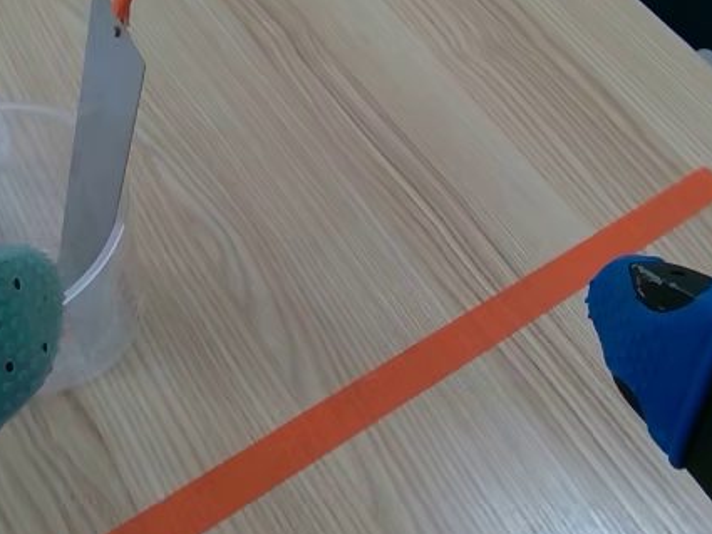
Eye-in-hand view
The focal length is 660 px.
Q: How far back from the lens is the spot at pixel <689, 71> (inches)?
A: 15.6
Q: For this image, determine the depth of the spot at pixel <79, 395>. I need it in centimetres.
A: 28.7
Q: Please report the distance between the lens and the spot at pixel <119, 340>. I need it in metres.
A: 0.282
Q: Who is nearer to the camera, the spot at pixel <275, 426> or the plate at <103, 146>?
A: plate at <103, 146>
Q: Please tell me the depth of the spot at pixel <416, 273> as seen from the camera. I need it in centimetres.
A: 32.2
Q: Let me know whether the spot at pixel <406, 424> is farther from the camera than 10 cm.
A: Yep.
